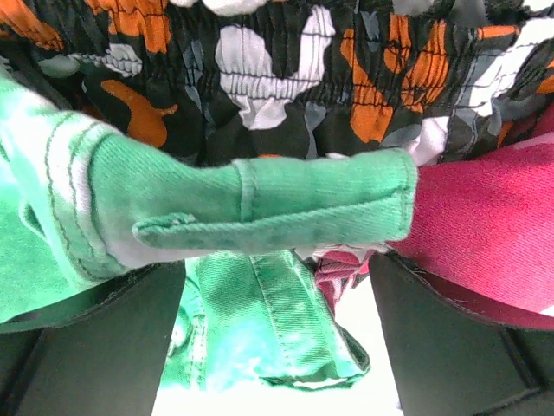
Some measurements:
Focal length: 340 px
Prompt: The spot at [318, 297]: how much farther than the spot at [219, 108]?
Response: Estimated 6 cm.

Prompt: How far does the camera sit from the spot at [312, 214]?
Response: The spot at [312, 214] sits about 9 cm away.

Prompt: Is the spot at [244, 228] located more distant from the camera compared to the spot at [479, 266]?
Response: no

Prompt: Can you tell me whether the spot at [286, 360] or the spot at [158, 314] is closer to the camera?
Response: The spot at [158, 314] is the nearer one.

